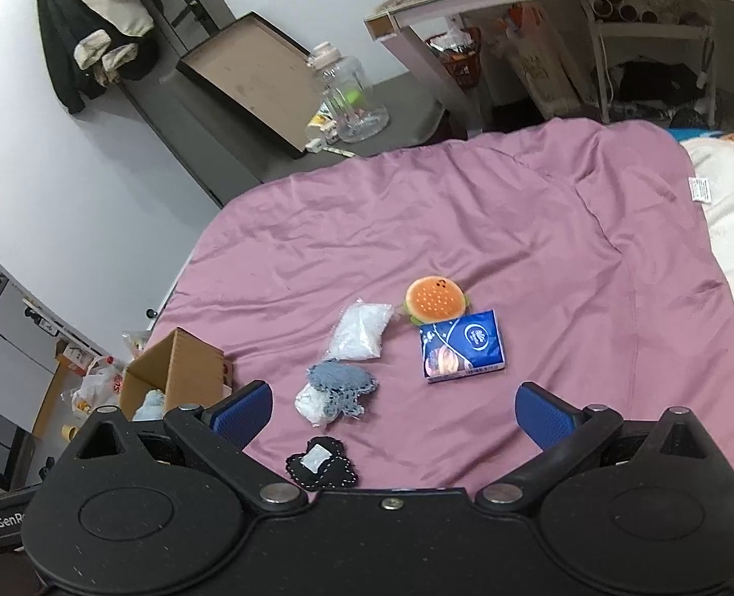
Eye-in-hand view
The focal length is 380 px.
- straight-line distance point column 665, row 33 to point column 160, row 370 (mm): 1033
- point column 331, row 455 z distance from camera (mm): 308
- depth at point column 665, row 33 (mm): 410
- distance from camera to point column 416, row 461 (mm): 287
- point column 443, row 458 camera depth (mm): 274
